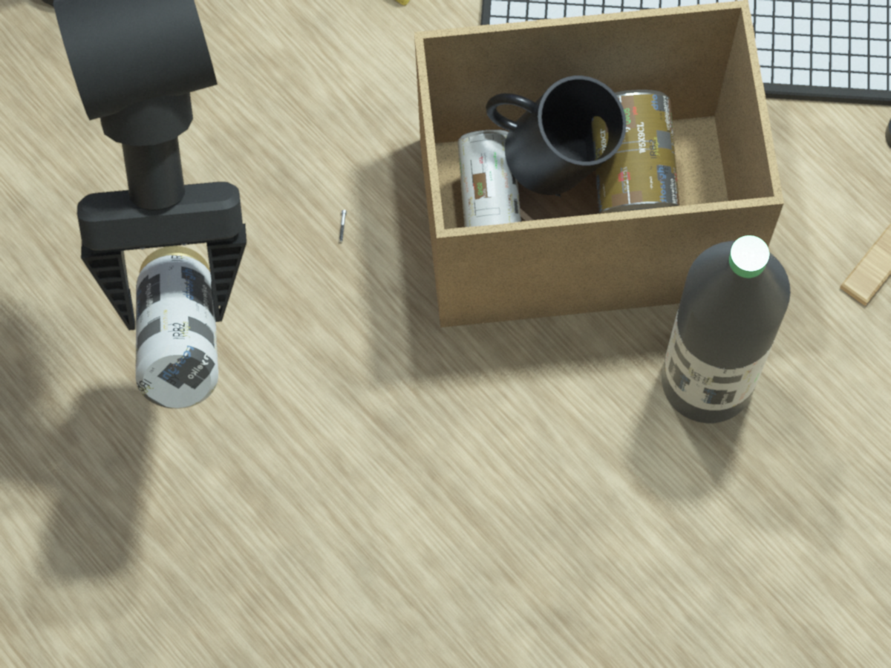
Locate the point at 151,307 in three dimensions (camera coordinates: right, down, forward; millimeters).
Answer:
(-244, -22, 1692)

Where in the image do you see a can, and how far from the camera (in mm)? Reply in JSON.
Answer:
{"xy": [638, 156], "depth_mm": 1841}

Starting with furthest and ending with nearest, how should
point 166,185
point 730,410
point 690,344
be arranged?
point 730,410
point 690,344
point 166,185

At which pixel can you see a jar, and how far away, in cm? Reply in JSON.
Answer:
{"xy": [175, 329], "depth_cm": 166.0}

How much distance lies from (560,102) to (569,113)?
2.4 centimetres

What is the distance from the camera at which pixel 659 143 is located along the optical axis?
184.9cm

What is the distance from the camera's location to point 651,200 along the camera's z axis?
1.836 meters

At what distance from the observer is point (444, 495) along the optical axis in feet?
6.200

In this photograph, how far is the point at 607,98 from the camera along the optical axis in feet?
5.997

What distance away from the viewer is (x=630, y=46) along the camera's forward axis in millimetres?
1862

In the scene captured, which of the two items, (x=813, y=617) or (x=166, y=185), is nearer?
(x=166, y=185)

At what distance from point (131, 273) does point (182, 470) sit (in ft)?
0.681

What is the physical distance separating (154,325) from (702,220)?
481mm

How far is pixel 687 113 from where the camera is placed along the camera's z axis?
2.007 meters

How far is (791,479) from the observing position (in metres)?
1.891

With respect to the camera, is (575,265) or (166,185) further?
(575,265)

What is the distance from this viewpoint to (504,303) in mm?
1906

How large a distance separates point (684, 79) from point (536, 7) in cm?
19.5

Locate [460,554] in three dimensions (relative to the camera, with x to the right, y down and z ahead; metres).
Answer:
(0.014, 0.202, 1.870)
